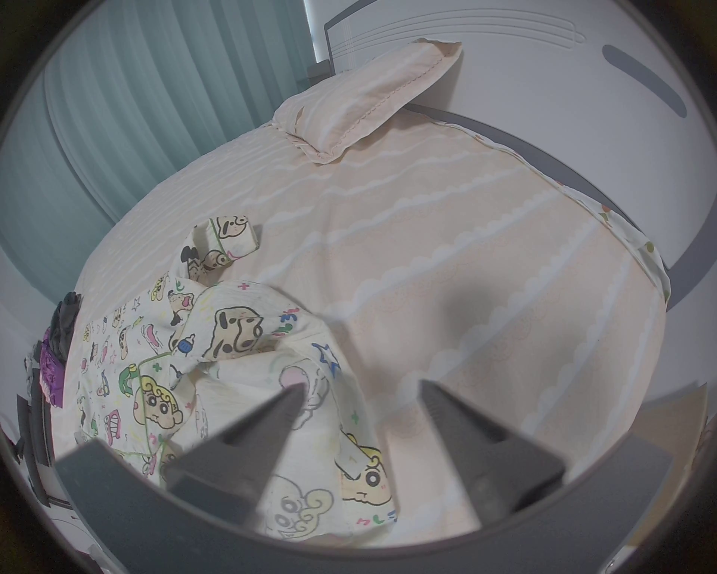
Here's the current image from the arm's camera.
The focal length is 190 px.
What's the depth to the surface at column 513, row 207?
7.6 inches.
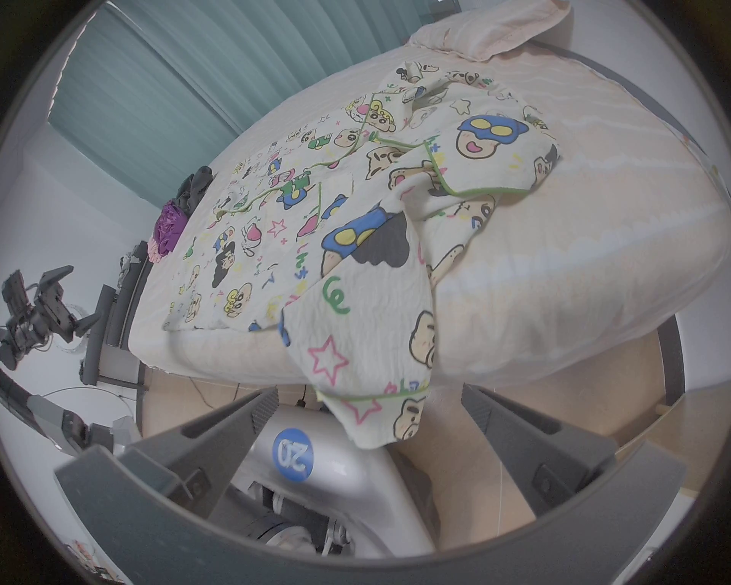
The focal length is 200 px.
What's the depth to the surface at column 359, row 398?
4.3 inches.
